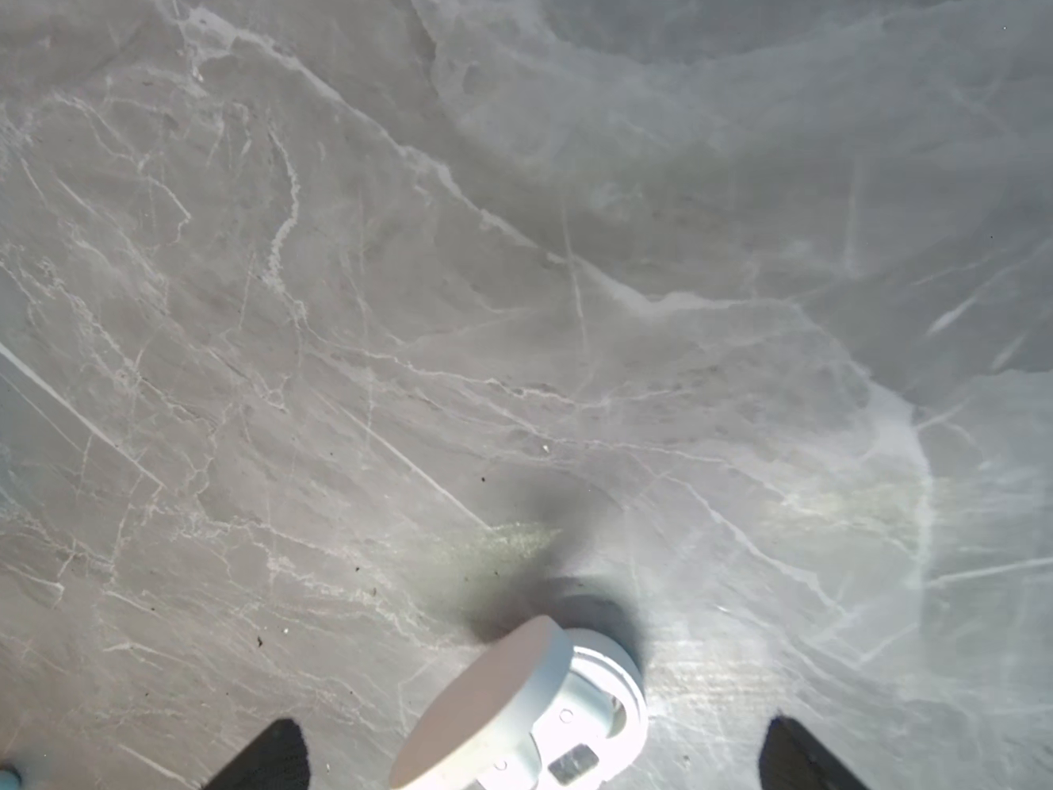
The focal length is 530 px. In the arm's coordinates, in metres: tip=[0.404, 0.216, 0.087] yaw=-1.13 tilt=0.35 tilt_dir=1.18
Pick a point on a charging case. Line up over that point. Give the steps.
Charging case: at (481, 722)
Spot straight below the gripper: (559, 640)
Gap right in the picture ≈ -0.016 m
Gap up in the picture ≈ -0.015 m
Picture right, in the arm's axes = (cos(yaw), sin(yaw)) = (cos(-1.13), sin(-1.13)) = (0.427, -0.904)
Picture up, in the arm's axes = (-sin(yaw), cos(yaw)) = (0.904, 0.427)
Move = gap right × picture right + gap up × picture up = -0.016 × (0.427, -0.904) + (-0.015) × (0.904, 0.427) = (-0.020, 0.008) m
Target = tip + move = (0.404, 0.216) + (-0.020, 0.008) = (0.384, 0.224) m
Distance to move = √((-0.020)² + 0.008²) = 0.022 m
Lined up before moving (within 0.02 m)? 0.022 ≥ 0.02, so no
